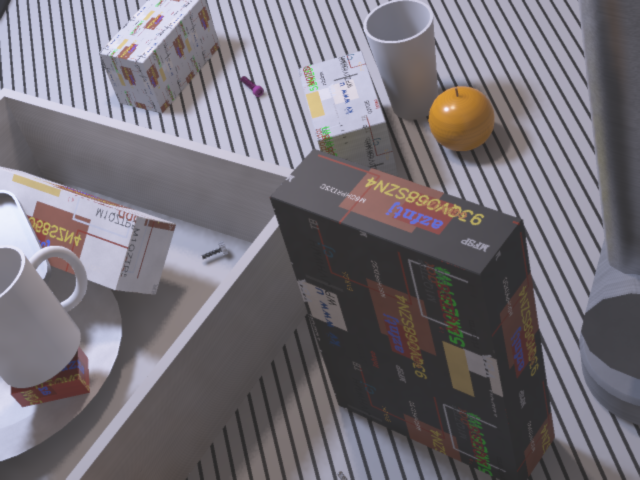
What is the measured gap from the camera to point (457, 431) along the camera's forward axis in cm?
109.4

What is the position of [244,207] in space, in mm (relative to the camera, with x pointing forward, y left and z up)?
(1316, 74, 32)

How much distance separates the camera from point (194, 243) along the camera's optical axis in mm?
1374

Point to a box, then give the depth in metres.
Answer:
(159,52), 1.504 metres

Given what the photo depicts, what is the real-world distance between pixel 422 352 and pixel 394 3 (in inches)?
19.37

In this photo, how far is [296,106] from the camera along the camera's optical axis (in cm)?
149.5

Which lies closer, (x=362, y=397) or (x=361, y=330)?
(x=361, y=330)

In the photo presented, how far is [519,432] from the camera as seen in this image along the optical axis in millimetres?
1059

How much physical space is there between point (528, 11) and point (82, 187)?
536mm

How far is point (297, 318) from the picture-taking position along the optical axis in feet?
4.16

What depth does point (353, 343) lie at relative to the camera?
1.10 metres

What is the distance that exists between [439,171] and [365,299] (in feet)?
1.22

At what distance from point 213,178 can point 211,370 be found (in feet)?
0.73

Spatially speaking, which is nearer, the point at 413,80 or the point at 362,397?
the point at 362,397

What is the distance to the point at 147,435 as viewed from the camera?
1110 mm

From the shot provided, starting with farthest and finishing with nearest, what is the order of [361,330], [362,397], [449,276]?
[362,397], [361,330], [449,276]

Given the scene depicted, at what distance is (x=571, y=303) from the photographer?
122.1 cm

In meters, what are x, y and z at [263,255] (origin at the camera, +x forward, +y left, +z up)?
(1.188, 0.050, -0.014)
